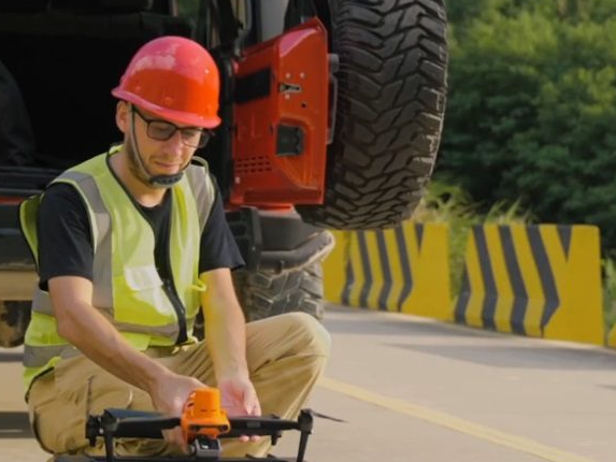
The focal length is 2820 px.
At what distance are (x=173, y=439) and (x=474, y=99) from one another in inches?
2090

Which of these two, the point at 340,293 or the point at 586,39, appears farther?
the point at 586,39

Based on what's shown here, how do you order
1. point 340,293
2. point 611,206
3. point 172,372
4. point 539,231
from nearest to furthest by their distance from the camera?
point 172,372 → point 539,231 → point 340,293 → point 611,206

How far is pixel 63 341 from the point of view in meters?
7.22

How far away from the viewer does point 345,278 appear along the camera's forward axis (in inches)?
1041

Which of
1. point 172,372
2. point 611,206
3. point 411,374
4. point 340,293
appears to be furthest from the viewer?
point 611,206

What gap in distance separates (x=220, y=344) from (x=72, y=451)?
462 millimetres

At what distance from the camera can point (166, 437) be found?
6.35m

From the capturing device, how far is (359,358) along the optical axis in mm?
17220

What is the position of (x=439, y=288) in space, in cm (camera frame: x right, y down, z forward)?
(108, 47, 2319)

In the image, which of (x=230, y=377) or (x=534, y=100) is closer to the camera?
(x=230, y=377)

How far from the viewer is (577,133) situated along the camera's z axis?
183ft

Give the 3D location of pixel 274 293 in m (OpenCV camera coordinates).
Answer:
(-0.13, 0.25, 11.12)

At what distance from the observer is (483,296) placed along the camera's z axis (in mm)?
21802

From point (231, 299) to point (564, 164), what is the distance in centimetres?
4869

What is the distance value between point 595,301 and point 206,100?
1306cm

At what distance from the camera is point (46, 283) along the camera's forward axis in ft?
22.9

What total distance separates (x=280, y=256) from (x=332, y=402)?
2.81 metres

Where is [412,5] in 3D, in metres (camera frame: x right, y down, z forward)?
(0.40, -0.86, 10.75)

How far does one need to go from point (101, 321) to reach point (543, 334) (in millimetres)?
13556

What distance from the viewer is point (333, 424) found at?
12.4 m

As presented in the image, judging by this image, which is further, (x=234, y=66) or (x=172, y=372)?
(x=234, y=66)

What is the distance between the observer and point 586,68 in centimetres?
5937
